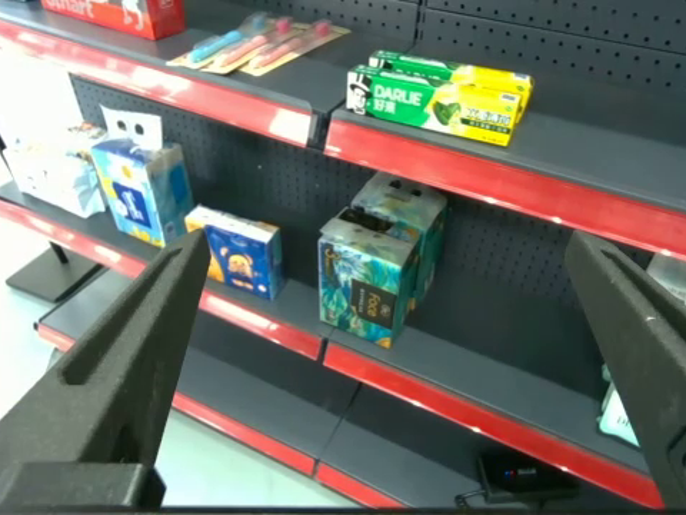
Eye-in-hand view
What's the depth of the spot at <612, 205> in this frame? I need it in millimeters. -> Approximately 428 millimeters
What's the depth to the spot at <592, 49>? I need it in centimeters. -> Approximately 61.4 centimeters
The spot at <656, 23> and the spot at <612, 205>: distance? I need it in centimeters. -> Approximately 31.5 centimeters
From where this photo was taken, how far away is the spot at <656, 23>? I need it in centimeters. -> Approximately 57.1 centimeters
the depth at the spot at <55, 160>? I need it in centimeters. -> Approximately 91.6 centimeters
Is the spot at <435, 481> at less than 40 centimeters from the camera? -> No
